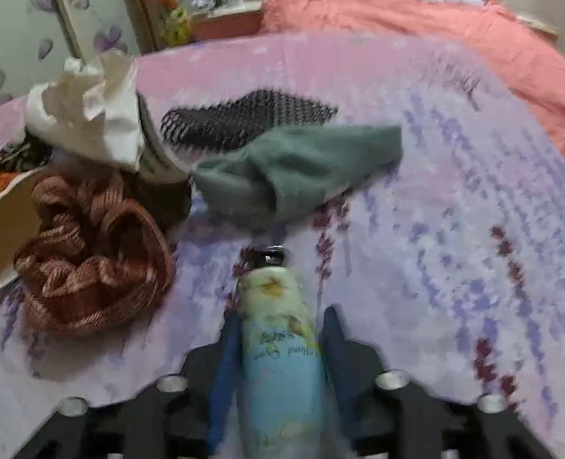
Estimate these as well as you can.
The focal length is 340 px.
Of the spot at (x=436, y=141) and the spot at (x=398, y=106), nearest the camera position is the spot at (x=436, y=141).
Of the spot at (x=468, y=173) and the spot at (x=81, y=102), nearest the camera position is the spot at (x=81, y=102).
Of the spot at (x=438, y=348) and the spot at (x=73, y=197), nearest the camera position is the spot at (x=438, y=348).
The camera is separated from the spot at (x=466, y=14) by 1.250 metres.
